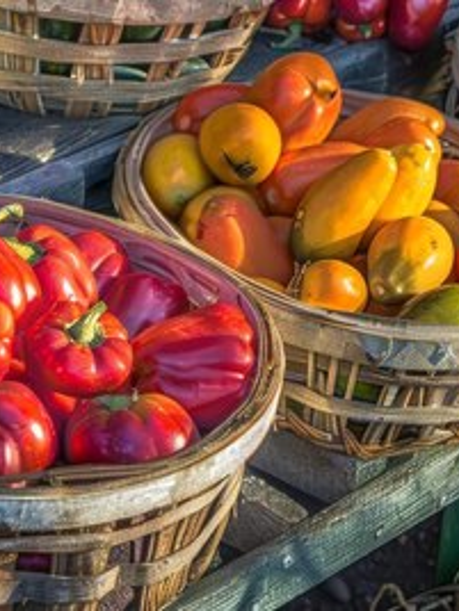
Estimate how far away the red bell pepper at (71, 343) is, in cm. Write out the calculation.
Endpoints: (21, 350), (133, 351)
Real size ≈ 13.9 cm
Apparent size = √((133 − 21)² + (351 − 350)²) = 112 px
Focal length ≈ 1870 px
Depth = focal length × real size ÷ apparent size = 1870 × 13.9 ÷ 112 = 232.1 cm
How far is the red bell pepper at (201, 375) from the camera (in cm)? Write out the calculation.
Endpoints: (204, 306), (204, 432)
Real size ≈ 16.3 cm
Apparent size = 432 − 306 = 126 px
Depth = focal length × real size ÷ apparent size = 1870 × 16.3 ÷ 126 = 241.9 cm
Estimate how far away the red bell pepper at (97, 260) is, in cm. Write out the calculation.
Endpoints: (80, 231), (108, 286)
Real size ≈ 8.5 cm
Apparent size = √((108 − 80)² + (286 − 231)²) = 62 px
Depth = focal length × real size ÷ apparent size = 1870 × 8.5 ÷ 62 = 256.4 cm
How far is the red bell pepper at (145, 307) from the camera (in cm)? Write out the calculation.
Endpoints: (114, 314), (176, 284)
Real size ≈ 9.5 cm
Apparent size = √((176 − 114)² + (314 − 284)²) = 69 px
Depth = focal length × real size ÷ apparent size = 1870 × 9.5 ÷ 69 = 257.5 cm
